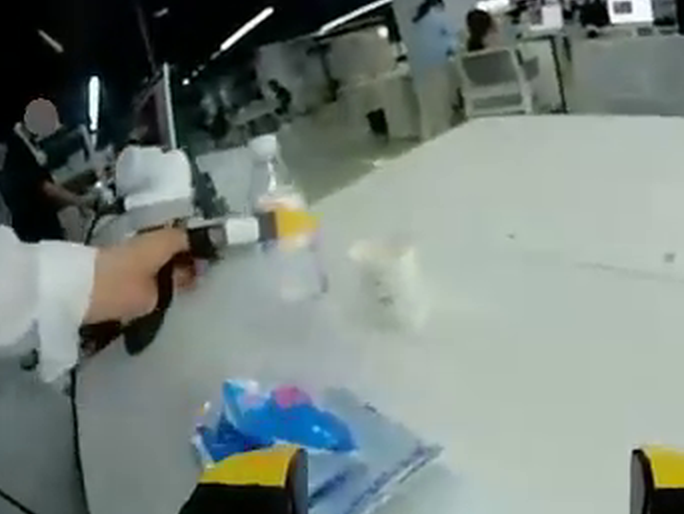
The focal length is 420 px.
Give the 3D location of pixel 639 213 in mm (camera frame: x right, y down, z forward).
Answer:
(357, -57, 422)

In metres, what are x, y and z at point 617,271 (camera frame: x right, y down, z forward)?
(0.269, 0.014, 0.355)

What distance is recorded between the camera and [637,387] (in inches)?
9.40

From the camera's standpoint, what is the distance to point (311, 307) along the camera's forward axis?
20.88 inches

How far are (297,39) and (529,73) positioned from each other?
3.04m

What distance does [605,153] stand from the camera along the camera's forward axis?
0.62m

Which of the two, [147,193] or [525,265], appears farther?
[525,265]

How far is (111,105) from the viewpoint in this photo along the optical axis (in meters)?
4.09

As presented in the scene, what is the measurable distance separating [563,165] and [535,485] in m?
0.57

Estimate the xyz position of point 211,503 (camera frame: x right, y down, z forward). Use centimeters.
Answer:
(-3.4, 5.5, 8.3)

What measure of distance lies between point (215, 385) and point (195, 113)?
5.21 meters

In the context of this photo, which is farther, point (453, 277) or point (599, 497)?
point (453, 277)

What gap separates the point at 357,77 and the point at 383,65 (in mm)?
349

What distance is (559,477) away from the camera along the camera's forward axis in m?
0.21

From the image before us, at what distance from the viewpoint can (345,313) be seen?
1.601ft

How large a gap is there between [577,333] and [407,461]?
183 millimetres

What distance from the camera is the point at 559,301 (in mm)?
357

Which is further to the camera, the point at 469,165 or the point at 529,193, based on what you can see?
the point at 469,165

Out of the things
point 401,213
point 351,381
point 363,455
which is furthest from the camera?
point 401,213

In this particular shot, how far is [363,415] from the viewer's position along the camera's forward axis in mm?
313

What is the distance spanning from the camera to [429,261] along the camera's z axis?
519mm

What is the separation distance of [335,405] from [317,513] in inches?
4.44

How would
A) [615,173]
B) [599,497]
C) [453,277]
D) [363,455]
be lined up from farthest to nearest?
[615,173], [453,277], [363,455], [599,497]
